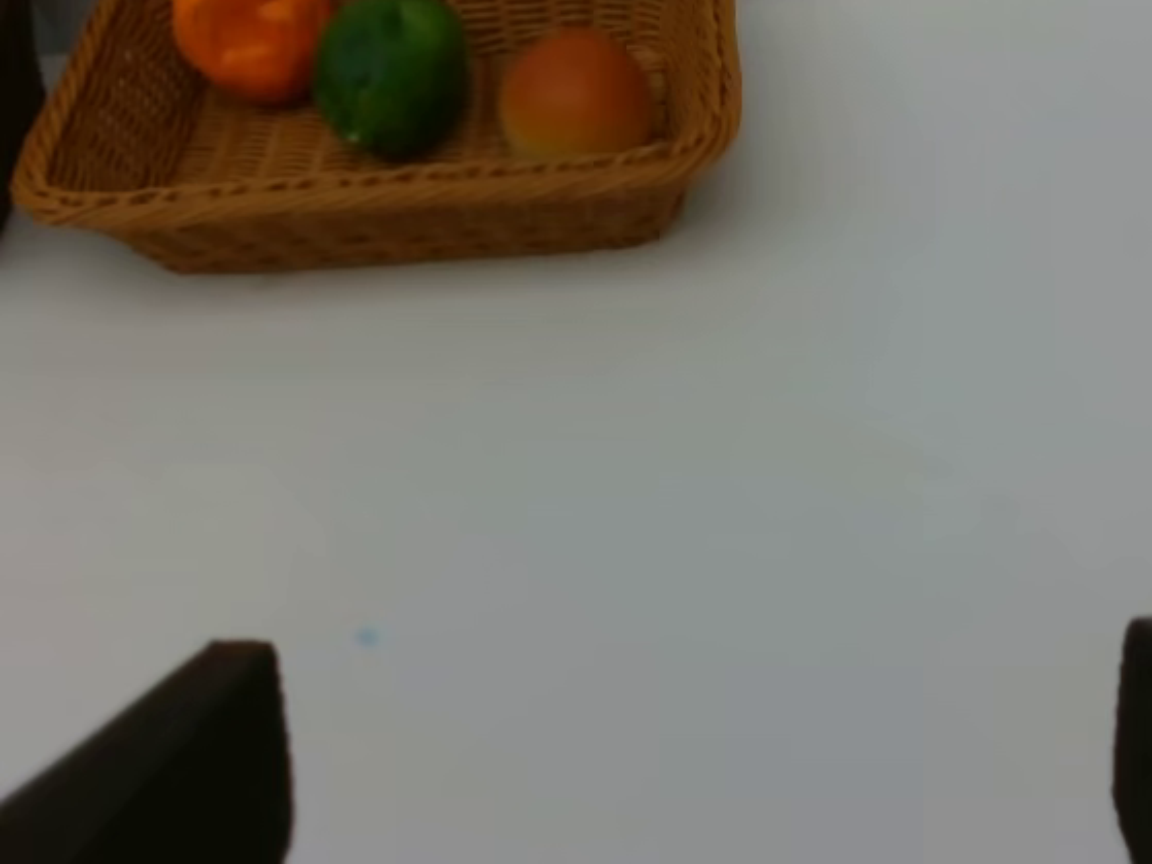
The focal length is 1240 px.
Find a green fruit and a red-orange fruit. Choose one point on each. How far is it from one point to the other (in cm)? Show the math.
Green fruit: at (392, 71), depth ≈ 53.7 cm
Red-orange fruit: at (573, 93), depth ≈ 52.2 cm
Difference in the image plane ≈ 8.0 cm
Depth difference = 53.7 - 52.2 = 1.5 cm
Straight-line distance = sqrt(difference in the image plane^2 + depth difference^2) = sqrt(8.0^2 + 1.5^2) = 8.1 cm
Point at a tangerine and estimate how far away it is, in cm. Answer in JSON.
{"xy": [250, 15], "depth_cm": 56.3}
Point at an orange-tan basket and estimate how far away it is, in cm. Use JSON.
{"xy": [415, 223], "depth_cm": 50.4}
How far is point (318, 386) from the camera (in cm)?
50.3
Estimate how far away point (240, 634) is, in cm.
43.2
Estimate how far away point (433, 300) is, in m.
0.53
